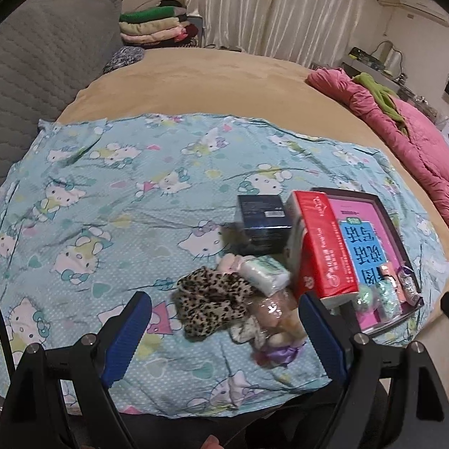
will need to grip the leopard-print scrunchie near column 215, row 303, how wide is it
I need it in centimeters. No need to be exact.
~10 centimeters

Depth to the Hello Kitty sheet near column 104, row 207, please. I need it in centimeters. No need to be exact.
~36 centimeters

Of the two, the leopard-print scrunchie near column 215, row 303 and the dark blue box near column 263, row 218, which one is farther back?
the dark blue box

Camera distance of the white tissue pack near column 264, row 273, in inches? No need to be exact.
~11 inches

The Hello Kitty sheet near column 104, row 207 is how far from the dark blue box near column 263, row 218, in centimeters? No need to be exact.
~28 centimeters

